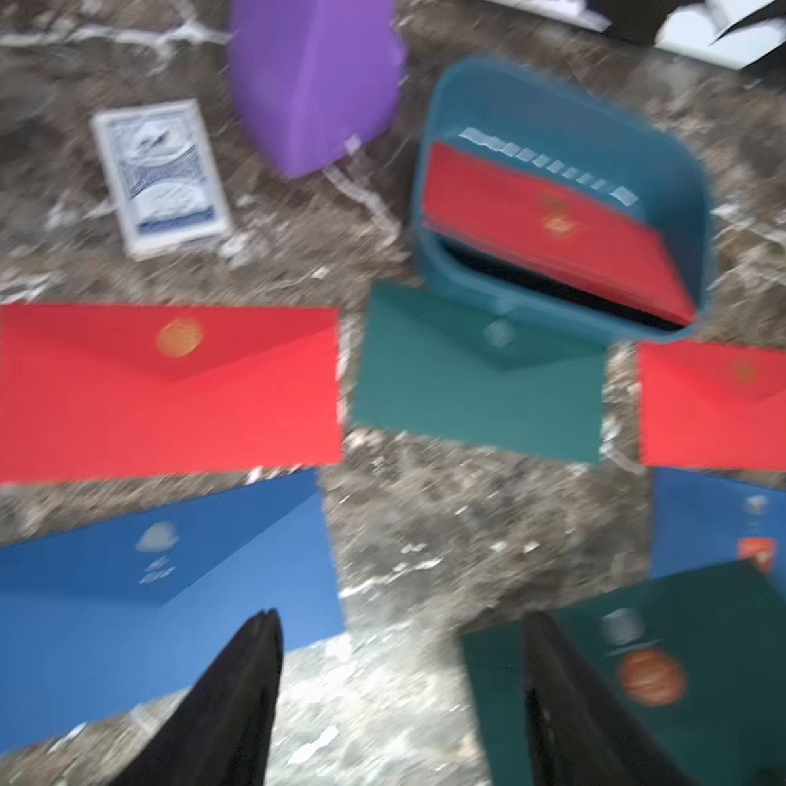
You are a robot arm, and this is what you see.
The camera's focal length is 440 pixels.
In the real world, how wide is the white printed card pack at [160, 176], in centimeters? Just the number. 7.0
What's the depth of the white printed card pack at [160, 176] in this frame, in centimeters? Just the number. 30.1
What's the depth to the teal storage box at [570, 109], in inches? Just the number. 13.5
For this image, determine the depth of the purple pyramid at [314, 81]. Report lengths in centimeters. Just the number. 26.7
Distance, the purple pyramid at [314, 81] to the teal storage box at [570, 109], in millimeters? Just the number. 203
